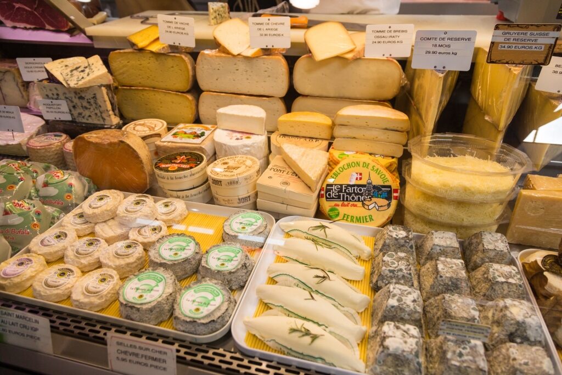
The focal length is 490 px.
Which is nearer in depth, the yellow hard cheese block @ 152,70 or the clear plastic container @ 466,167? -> clear plastic container
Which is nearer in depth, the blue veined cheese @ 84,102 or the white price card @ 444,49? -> white price card
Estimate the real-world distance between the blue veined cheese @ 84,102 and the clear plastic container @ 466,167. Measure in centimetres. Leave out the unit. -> 78.4
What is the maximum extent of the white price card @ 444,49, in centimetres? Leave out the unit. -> 10.1
